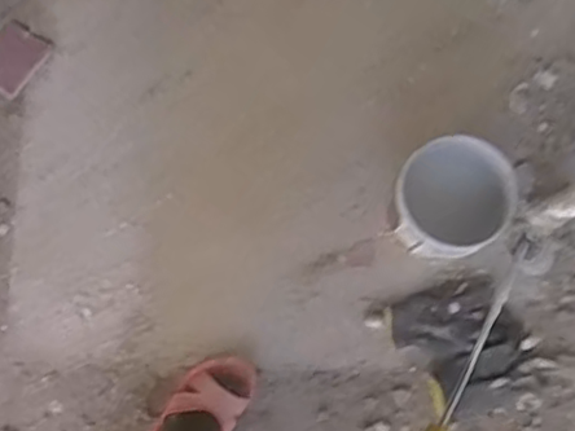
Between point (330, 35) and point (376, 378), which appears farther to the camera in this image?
point (330, 35)

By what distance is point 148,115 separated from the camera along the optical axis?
1.43 metres

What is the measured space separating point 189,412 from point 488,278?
56.2 centimetres

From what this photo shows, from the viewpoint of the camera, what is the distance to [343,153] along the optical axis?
4.632 ft

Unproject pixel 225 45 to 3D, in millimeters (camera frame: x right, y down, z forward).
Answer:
(-117, -322, 1457)

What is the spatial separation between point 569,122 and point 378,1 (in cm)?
42.0

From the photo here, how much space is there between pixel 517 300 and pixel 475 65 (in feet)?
1.46

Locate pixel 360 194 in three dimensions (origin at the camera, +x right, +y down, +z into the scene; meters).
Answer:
(0.133, -0.037, 1.394)

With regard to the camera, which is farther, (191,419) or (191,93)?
(191,93)

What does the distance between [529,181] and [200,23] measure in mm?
677

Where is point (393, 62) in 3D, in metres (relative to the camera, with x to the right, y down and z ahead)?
(0.198, -0.286, 1.447)

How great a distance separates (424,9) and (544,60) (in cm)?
24.4

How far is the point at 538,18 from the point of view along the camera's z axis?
1472mm

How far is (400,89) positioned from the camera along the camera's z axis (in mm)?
1436

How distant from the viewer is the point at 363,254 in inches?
53.96

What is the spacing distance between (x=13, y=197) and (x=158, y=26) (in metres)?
0.42

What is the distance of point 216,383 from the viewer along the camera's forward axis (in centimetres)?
127.5

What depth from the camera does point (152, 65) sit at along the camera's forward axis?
1.45 metres

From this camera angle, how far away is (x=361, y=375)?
4.335 feet

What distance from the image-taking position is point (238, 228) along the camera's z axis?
4.521 feet
